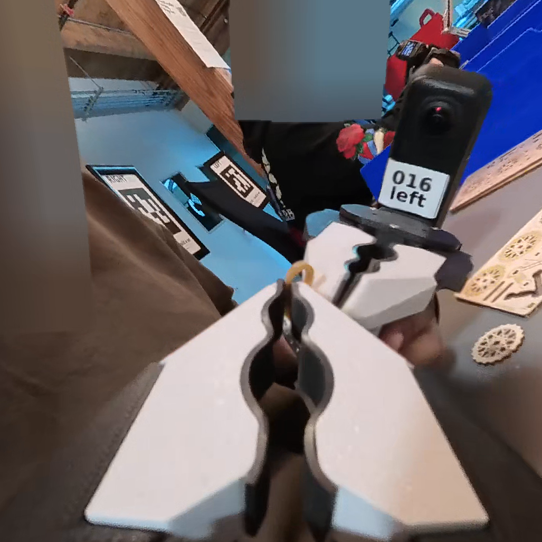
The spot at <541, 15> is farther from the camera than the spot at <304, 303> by 0.482 m.
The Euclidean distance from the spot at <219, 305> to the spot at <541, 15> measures 0.585 m.
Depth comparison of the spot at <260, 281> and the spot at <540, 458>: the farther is the spot at <260, 281>.
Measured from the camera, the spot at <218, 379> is 0.089 m away.
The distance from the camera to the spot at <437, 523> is 0.058 m.
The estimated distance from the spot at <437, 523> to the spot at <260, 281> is 4.938 m.
